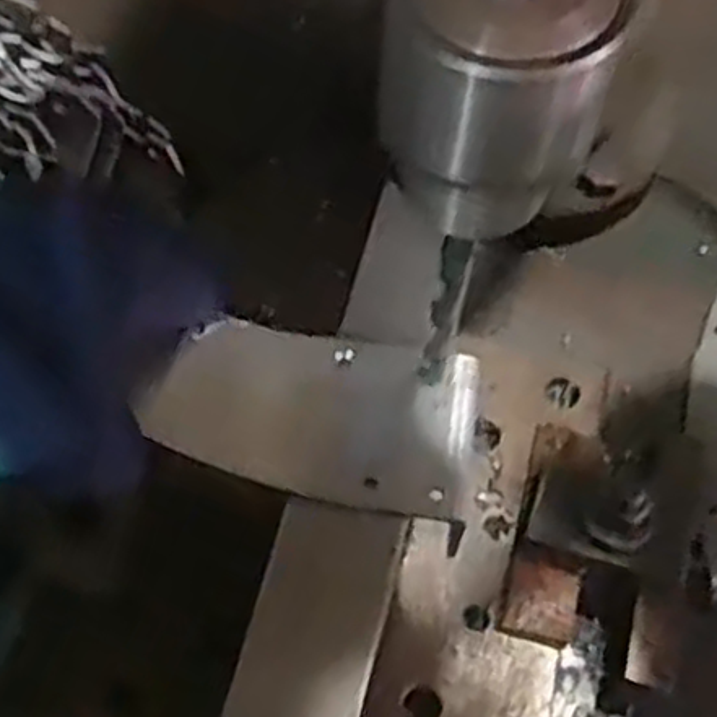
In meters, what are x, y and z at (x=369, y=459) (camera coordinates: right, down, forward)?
(0.003, 0.034, 0.353)

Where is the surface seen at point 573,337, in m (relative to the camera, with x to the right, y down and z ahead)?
(0.101, -0.009, 0.519)

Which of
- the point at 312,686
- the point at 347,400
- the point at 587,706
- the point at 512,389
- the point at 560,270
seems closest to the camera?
the point at 312,686

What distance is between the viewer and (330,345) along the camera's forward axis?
37.7 centimetres

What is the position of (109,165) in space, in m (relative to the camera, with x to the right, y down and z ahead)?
(-0.132, -0.102, 0.562)

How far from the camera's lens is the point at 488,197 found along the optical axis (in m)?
0.269

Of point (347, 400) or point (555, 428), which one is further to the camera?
point (555, 428)

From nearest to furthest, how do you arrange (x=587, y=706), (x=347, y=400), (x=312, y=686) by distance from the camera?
(x=312, y=686), (x=347, y=400), (x=587, y=706)

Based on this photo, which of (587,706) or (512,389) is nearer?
(587,706)

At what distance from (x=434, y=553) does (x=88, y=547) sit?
0.486ft

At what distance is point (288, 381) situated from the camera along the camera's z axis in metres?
0.368

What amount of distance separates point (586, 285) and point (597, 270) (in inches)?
0.47

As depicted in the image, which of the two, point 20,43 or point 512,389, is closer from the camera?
point 512,389

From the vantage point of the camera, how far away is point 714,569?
1.510 ft

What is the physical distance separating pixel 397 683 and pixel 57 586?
0.152 metres

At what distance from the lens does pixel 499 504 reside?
0.449 metres

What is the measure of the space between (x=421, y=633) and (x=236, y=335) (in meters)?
0.144

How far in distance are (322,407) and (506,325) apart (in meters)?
0.180

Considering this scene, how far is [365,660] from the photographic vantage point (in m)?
0.321

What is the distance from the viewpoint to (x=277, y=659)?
32.0cm

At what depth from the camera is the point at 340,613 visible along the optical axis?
328 millimetres

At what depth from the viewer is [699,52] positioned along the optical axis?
80.0 cm

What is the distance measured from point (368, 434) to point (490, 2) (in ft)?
0.540
